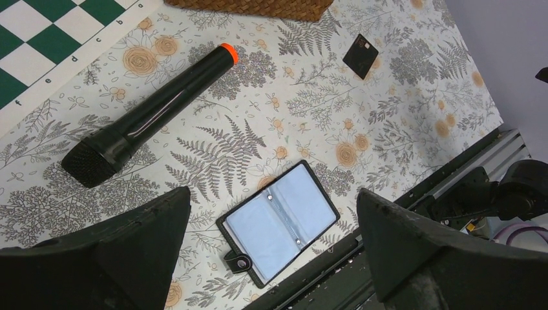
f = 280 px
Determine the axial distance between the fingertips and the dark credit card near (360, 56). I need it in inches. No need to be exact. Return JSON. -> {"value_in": 15}
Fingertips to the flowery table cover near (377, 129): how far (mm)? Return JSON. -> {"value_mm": 394}
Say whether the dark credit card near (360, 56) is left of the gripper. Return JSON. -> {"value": false}
